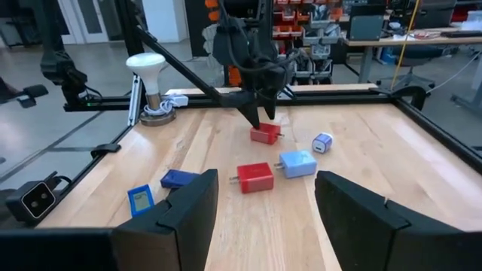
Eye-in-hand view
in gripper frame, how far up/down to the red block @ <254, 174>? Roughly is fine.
It's 6 inches down in the gripper's frame.
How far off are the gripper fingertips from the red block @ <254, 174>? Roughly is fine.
12 inches, roughly.
